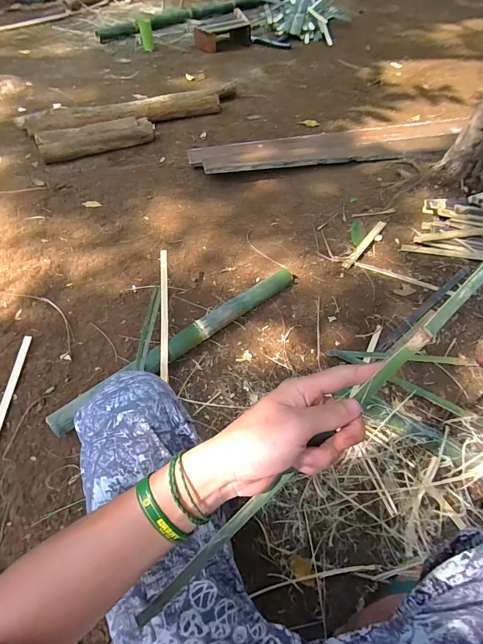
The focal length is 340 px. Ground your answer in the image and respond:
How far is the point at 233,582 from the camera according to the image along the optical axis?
0.436 meters

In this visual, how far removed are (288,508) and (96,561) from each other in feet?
1.810

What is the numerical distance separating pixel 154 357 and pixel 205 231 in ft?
1.893

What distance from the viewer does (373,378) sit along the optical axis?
0.284m

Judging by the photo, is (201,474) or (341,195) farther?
(341,195)

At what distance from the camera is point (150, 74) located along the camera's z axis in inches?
84.48

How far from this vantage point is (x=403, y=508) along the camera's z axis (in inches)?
28.23

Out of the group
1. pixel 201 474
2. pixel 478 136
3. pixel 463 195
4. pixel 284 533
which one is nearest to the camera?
pixel 201 474

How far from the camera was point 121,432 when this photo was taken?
0.372m

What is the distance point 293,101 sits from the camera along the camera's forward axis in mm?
1922

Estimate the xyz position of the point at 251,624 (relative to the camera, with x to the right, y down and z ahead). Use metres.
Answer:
(0.012, 0.382, 0.432)

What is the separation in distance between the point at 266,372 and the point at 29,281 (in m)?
0.806

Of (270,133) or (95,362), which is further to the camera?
(270,133)

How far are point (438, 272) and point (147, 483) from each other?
3.536ft

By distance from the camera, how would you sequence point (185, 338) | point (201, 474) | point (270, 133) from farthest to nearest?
point (270, 133) → point (185, 338) → point (201, 474)

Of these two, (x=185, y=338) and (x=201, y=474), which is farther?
(x=185, y=338)

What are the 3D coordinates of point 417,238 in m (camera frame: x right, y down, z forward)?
(0.594, -0.282, 1.148)

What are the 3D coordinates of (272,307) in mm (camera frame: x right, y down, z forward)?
(95, -44, 1044)

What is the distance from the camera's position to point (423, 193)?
119.3 centimetres

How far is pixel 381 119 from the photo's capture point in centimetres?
187.3

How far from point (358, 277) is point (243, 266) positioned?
1.223 ft

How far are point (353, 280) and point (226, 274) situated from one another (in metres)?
0.407

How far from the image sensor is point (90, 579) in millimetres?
254
